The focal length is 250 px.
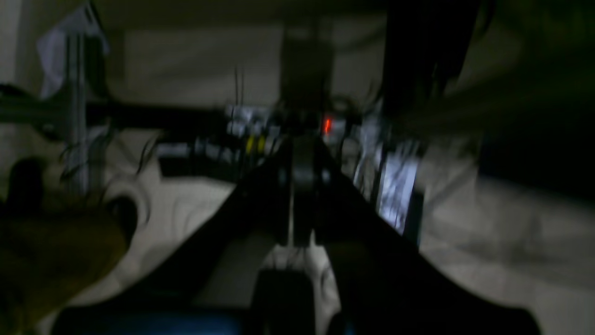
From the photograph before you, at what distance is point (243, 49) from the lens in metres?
0.450

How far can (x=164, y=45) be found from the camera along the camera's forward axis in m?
0.467

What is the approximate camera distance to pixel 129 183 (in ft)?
1.664

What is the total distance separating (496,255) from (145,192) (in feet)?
2.175

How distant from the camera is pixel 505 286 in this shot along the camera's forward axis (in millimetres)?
425

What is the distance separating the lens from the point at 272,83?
1.475 ft

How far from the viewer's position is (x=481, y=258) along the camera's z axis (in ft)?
1.399

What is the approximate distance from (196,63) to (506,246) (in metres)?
0.628

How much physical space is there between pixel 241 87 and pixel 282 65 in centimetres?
8.2

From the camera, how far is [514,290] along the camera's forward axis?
1.389ft

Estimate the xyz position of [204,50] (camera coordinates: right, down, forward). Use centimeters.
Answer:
(-17.8, -21.7, 45.9)

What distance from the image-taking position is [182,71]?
1.531 feet

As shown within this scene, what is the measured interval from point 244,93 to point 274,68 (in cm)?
7.1

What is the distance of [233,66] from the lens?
0.455 metres

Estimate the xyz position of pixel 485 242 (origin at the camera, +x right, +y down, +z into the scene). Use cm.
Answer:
(31.1, 12.3, 42.3)

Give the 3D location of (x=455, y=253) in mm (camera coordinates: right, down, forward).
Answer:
(264, 144, 433)
